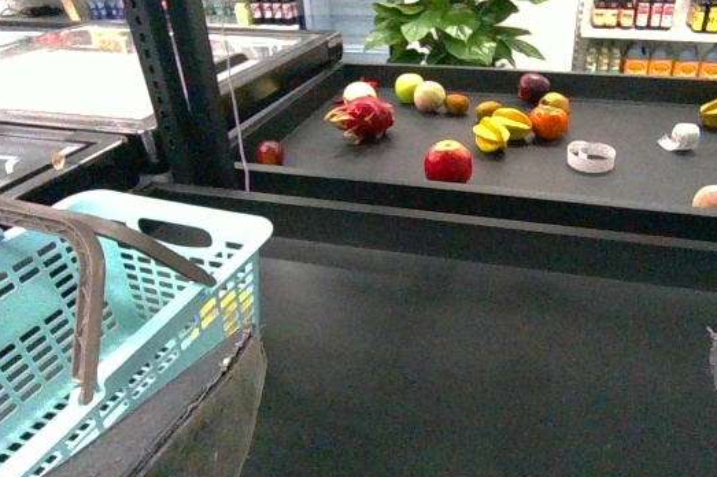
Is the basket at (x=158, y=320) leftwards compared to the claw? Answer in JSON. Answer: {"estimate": true}
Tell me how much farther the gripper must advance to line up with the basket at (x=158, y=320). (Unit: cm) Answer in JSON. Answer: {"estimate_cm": 28.4}
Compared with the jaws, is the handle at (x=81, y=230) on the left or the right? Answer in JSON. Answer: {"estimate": "left"}
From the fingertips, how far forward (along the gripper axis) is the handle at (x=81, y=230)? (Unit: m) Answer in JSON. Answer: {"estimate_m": 0.254}
